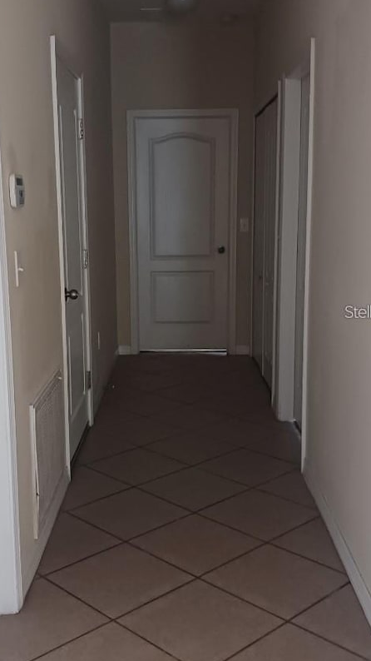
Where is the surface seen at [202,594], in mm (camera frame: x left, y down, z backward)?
(-59, 927, -2479)

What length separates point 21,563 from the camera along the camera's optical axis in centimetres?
237

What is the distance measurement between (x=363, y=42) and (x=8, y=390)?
165 centimetres

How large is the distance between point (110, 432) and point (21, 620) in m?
1.86

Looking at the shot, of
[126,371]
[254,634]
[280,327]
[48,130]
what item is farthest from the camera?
[126,371]

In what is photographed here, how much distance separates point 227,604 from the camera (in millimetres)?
2421

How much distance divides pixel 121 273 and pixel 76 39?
2.42 meters

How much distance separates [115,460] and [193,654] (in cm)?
162

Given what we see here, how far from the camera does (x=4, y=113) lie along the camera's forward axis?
2.20 metres

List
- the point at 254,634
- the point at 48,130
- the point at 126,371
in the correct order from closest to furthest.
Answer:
the point at 254,634
the point at 48,130
the point at 126,371

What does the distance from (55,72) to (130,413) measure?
2.22 m

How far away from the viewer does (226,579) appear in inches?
101

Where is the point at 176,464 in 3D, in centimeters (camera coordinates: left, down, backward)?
(5, 70, -365)

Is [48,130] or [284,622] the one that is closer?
[284,622]

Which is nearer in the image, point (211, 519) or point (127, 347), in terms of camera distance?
point (211, 519)

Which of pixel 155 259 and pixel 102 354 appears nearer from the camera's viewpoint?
pixel 102 354

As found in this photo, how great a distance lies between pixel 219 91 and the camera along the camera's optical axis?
18.5ft

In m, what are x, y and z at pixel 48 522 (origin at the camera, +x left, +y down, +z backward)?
(0.57, 0.79, -2.88)

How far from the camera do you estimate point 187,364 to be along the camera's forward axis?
572 cm

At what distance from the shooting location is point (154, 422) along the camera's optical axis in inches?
170

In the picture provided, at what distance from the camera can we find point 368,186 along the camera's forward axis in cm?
232

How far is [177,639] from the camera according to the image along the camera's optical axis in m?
2.23

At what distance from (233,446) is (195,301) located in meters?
2.30
